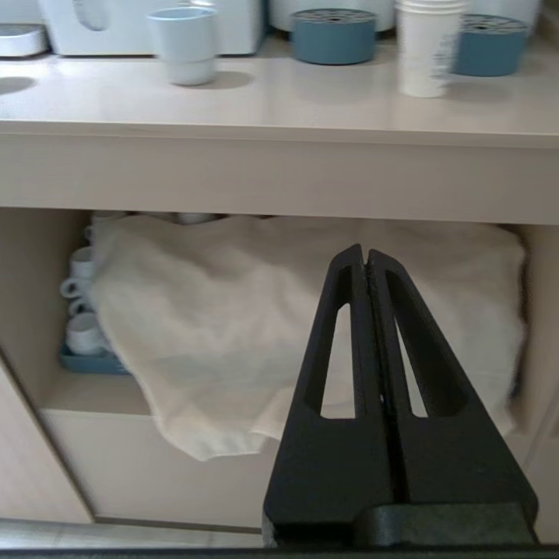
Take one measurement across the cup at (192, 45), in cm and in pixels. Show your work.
Actual size ≈ 7.1 cm
Endpoints: (153, 46), (216, 45)
Size in the image = √((216 - 153)² + (46 - 45)²) = 63 px
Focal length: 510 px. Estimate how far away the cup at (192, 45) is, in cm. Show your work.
Depth = focal length × actual size / size in the image = 510 × 7.1 / 63 = 57.5 cm
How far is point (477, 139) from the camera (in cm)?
49.7
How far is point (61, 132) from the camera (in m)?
0.520
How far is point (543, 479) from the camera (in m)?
0.861
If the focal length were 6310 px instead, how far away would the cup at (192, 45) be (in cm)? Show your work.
Depth = focal length × actual size / size in the image = 6310 × 7.1 / 63 = 711.1 cm
